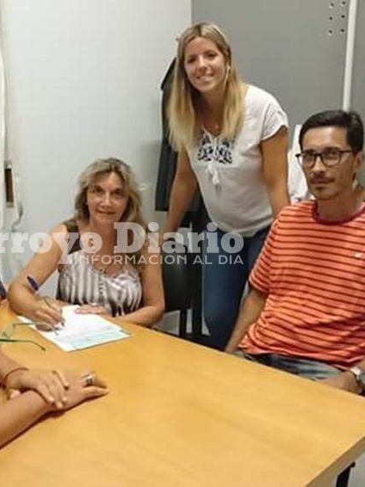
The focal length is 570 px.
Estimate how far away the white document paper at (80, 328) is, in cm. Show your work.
Endpoints: (18, 318), (128, 335)
Real size: about 31.3 cm
Apparent size = sqrt((128 - 18)^2 + (335 - 318)^2) = 111 px
Distance from the camera = focal length * real size / apparent size = 570 * 31.3 / 111 = 160.7 cm
